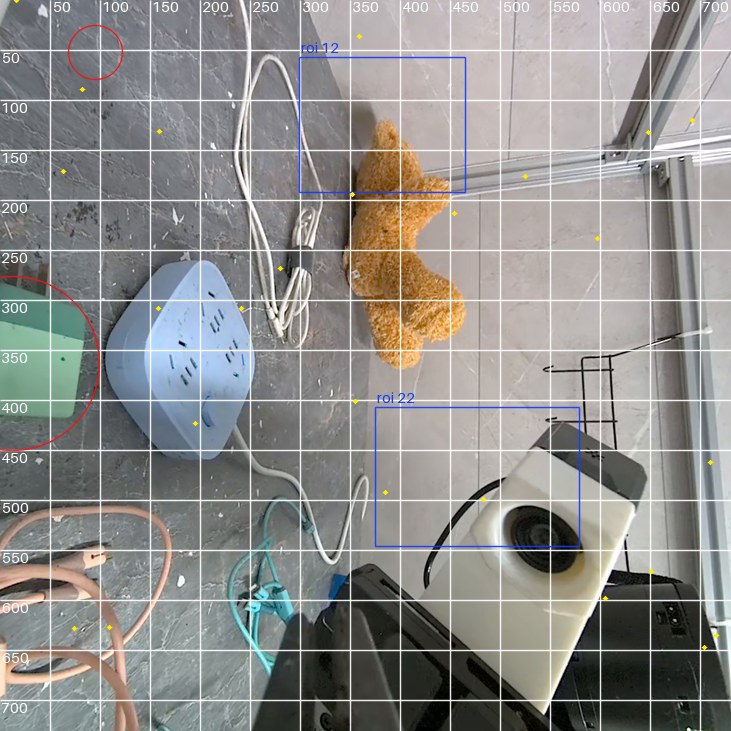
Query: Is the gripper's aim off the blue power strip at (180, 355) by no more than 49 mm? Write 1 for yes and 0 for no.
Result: 0
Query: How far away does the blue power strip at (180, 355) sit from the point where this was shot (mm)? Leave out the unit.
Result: 256
